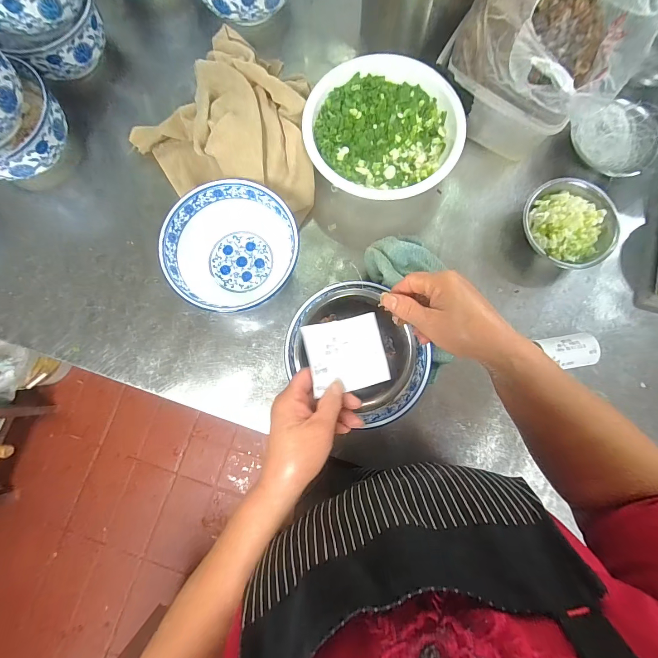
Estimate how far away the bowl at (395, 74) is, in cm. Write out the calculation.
Opposite edges: (300, 125), (467, 125)
True size ≈ 24.7 cm
Size in pixels = 467 - 300 = 167 px
Focal length ≈ 330 px
Depth = focal length * true size / size in pixels = 330 * 24.7 / 167 = 48.8 cm
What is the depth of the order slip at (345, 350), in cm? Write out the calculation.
Opposite edges: (308, 363), (384, 347)
True size ≈ 7.6 cm
Size in pixels = sqrt((384 - 308)^2 + (363 - 347)^2) = 78 px
Depth = focal length * true size / size in pixels = 330 * 7.6 / 78 = 32.2 cm
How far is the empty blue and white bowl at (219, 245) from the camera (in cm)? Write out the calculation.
Opposite edges: (157, 245), (299, 245)
True size ≈ 19.5 cm
Size in pixels = 299 - 157 = 142 px
Depth = focal length * true size / size in pixels = 330 * 19.5 / 142 = 45.3 cm
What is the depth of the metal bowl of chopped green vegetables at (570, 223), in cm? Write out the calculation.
Opposite edges: (522, 223), (619, 223)
True size ≈ 14.0 cm
Size in pixels = 619 - 522 = 97 px
Depth = focal length * true size / size in pixels = 330 * 14.0 / 97 = 47.6 cm
